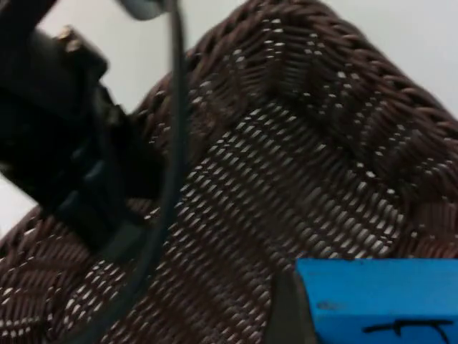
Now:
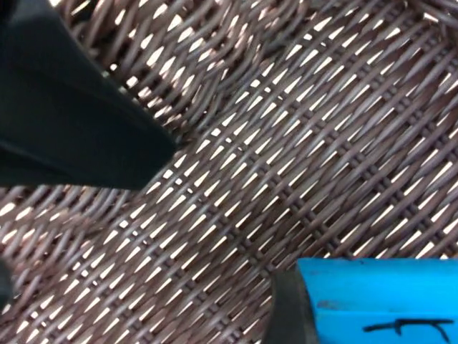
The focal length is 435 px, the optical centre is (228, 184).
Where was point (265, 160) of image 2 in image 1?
[226, 182]
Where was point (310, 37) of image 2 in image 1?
[249, 118]
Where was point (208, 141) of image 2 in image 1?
[195, 172]
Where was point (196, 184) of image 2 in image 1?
[188, 195]
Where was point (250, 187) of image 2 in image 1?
[218, 197]
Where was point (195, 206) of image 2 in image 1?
[187, 207]
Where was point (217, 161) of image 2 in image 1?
[199, 182]
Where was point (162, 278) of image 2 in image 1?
[168, 247]
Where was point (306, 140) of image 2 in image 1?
[248, 171]
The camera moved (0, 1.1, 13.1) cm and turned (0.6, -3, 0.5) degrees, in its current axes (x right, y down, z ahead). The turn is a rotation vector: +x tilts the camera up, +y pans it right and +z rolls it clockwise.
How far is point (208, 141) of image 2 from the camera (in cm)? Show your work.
Same point in image 1: (195, 172)
Lens distortion: small
Corrected for the turn = (195, 172) rotated by (-0.6, 3, -0.5) degrees = (218, 177)
Shift in y = 177 - 141 = 36 px
Pixels from centre = 177 - 184 = -7 px
Depth = (focal length · move down - pixels from centre · move ahead) / shift = (435 · 1.1 - (-7) · 13.1) / 36 = (478.5 - (-91.7)) / 36 = 570.2 / 36 = 15.8 cm
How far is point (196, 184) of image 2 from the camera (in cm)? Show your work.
Same point in image 1: (188, 195)
Lens distortion: small
Corrected for the turn = (188, 195) rotated by (-0.6, 3, -0.5) degrees = (211, 200)
Shift in y = 200 - 184 = 16 px
Pixels from centre = 200 - 184 = 16 px
Depth = (focal length · move down - pixels from centre · move ahead) / shift = (435 · 1.1 - 16 · 13.1) / 16 = (478.5 - 209.6) / 16 = 268.9 / 16 = 16.8 cm
